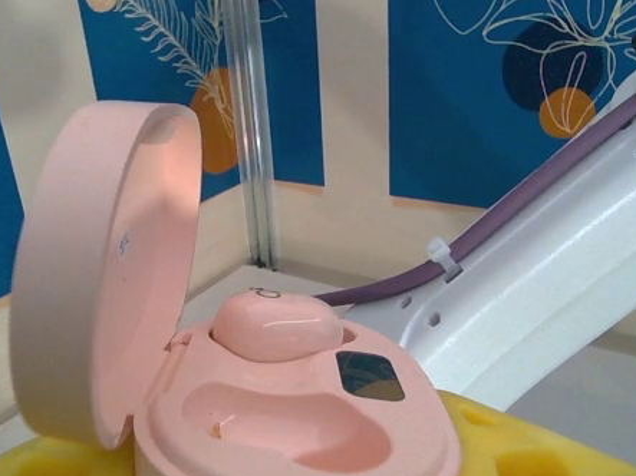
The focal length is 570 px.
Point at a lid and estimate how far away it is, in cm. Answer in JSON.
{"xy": [102, 263], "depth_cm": 5.1}
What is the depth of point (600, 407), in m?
0.56
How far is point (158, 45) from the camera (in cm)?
75.2
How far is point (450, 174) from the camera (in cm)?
77.1
